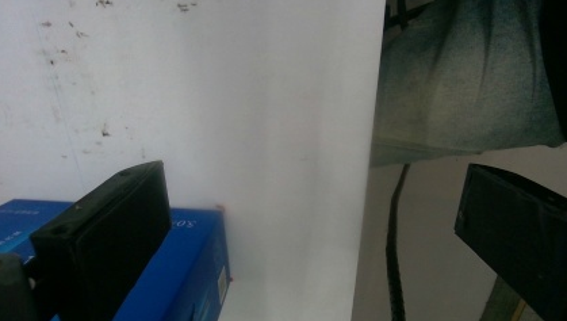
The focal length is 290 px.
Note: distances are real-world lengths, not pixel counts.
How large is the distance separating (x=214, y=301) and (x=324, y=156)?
0.578 feet

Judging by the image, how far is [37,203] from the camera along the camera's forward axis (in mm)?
315

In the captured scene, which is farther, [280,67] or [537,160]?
[537,160]

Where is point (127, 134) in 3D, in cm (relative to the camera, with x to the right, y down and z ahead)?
(-15.2, -2.5, 28.5)

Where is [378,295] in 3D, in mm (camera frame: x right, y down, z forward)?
(389, 556, 1200)

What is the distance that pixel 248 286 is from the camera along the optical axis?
342 millimetres

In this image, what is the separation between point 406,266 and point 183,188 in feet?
3.558

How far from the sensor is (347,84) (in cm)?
24.9

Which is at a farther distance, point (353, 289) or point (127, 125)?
point (353, 289)

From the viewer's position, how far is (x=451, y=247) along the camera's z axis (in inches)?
42.64

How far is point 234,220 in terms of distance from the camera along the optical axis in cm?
30.9

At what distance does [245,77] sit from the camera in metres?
0.255

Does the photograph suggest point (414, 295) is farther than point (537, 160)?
Yes

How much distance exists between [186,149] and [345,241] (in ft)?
0.613

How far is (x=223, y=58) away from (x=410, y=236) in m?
1.046

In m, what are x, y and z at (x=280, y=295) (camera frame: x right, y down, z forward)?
(-0.003, 0.158, 0.342)

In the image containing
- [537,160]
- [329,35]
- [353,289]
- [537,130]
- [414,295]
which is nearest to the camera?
[329,35]

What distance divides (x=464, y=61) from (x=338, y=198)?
22.7 centimetres

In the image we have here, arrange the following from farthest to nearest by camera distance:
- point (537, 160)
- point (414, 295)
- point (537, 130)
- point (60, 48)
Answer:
point (414, 295), point (537, 160), point (537, 130), point (60, 48)

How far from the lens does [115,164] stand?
299 mm

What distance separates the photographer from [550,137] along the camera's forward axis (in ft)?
1.199

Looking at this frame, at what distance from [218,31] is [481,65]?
29.8 cm

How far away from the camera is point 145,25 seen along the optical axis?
0.246m
